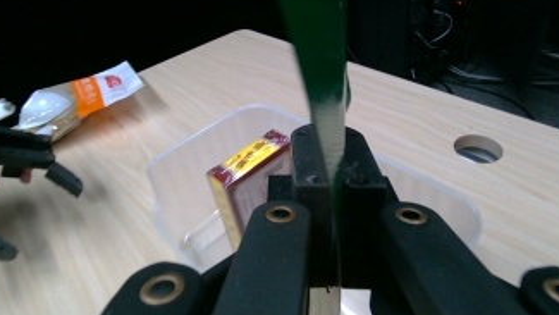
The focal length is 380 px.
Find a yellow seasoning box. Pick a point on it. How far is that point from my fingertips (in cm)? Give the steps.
Where the fingertips would meet: at (316, 147), depth ≈ 11.2 cm
Yellow seasoning box: at (238, 178), depth ≈ 23.3 cm
Ahead = object depth - fingertip depth = 23.3 - 11.2 = 12.1 cm
Right of the fingertips ≈ -3.9 cm
Down from the fingertips ≈ 2.6 cm
Total distance = sqrt(ahead^2 + right^2 + down^2) = sqrt(12.1^2 + (-3.9)^2 + 2.6^2) = 13.0 cm
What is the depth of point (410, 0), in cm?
140.5
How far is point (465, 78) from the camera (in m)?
1.74
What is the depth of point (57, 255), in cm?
36.5
